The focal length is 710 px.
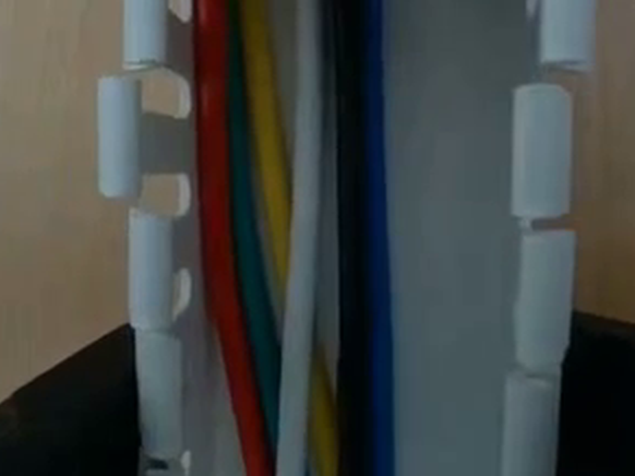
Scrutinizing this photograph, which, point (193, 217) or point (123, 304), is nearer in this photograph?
point (193, 217)

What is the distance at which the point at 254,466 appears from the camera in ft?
0.339

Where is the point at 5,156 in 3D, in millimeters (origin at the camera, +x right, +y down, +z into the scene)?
(-55, -14, 121)

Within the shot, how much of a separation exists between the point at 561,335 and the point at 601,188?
0.034 metres

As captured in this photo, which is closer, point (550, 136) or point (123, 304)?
point (550, 136)

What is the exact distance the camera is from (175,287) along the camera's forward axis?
0.091 m

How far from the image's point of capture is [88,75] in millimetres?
117

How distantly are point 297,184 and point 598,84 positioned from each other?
47 millimetres

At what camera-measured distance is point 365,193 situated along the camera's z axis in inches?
3.99

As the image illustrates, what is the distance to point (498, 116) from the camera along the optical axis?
10.5 centimetres

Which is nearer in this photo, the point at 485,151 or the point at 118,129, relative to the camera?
the point at 118,129

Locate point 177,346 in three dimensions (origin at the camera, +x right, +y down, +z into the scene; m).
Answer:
(-0.017, 0.013, 0.087)

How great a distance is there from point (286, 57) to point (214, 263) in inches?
1.17

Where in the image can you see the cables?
[282,254]

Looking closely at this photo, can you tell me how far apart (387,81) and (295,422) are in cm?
5.1

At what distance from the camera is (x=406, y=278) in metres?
0.107

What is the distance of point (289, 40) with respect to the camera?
0.313ft

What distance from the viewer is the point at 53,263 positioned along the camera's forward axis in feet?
0.401
